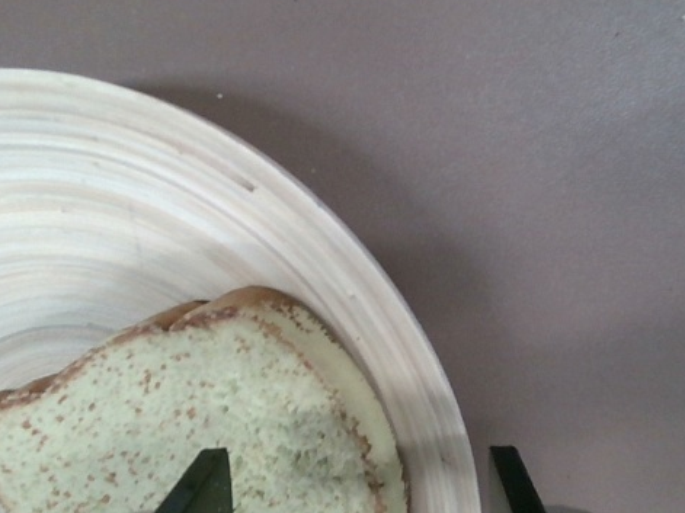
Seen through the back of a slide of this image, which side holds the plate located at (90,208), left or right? right
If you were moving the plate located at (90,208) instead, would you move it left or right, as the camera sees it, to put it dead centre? right
